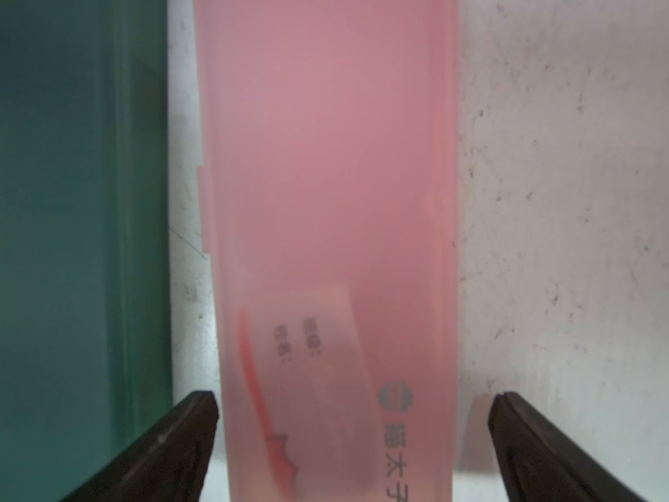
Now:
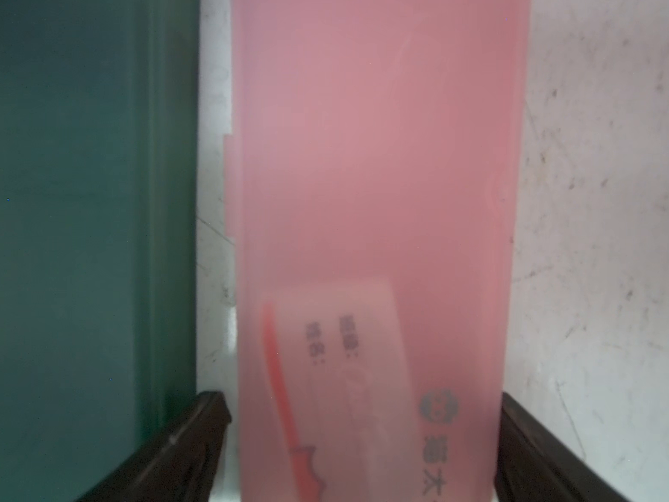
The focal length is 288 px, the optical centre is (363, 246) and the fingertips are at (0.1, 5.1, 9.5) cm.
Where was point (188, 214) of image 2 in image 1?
[160, 225]
